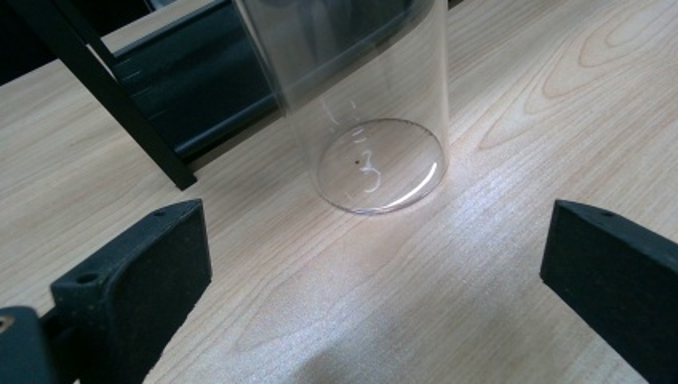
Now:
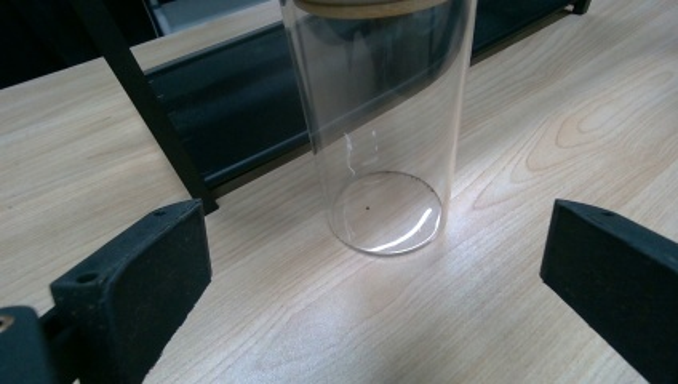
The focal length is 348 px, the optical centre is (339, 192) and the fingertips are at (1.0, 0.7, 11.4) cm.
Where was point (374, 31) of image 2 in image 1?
out of view
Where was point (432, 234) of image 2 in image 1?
[431, 183]
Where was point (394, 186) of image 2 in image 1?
[386, 135]
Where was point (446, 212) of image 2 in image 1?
[448, 156]
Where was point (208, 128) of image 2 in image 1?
[184, 99]
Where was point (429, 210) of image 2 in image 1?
[427, 157]
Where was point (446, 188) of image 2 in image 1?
[443, 133]
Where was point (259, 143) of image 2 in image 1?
[237, 106]
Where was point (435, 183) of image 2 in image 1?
[434, 126]
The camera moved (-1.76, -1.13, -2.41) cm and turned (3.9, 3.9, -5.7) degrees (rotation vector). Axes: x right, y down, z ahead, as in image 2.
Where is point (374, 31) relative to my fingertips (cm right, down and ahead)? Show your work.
In image 1: out of view, so can't triangulate
Depth ≈ 9.6 cm
Right of the camera = (x - centre x) · depth / focal length = (374 - 339) · 9.6 / 348 = 1.0 cm
Down from the camera = (y - centre y) · depth / focal length = (31 - 192) · 9.6 / 348 = -4.4 cm
From the fingertips = (right, down, depth) - fingertips = (1.0, -4.4, 9.6) - (1.0, 0.7, 11.4) = (0.0, -5.1, -1.8) cm
Between the fingers? no
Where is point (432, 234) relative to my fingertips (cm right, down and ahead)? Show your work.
In image 1: (431, 183)
Lens distortion: small
With the camera's turn undone = (431, 183) rotated by (-3.9, -3.9, 5.7) degrees = (405, 215)
Shift in x = 405 - 432 = -27 px
Pixels from centre = 405 - 339 = 66 px
Depth = (focal length · move right - pixels from centre · move ahead) / shift = (348 · (-1.76) - 66 · (-2.41)) / (-27) = (-612.48 - (-159.06)) / (-27) = -453.42 / (-27) = 16.8 cm
Right of the camera = (x - centre x) · depth / focal length = (432 - 339) · 16.8 / 348 = 4.5 cm
Down from the camera = (y - centre y) · depth / focal length = (234 - 192) · 16.8 / 348 = 2.0 cm
From the fingertips = (right, down, depth) - fingertips = (4.5, 2.0, 16.8) - (1.0, 0.7, 11.4) = (3.5, 1.3, 5.4) cm
Between the fingers? no
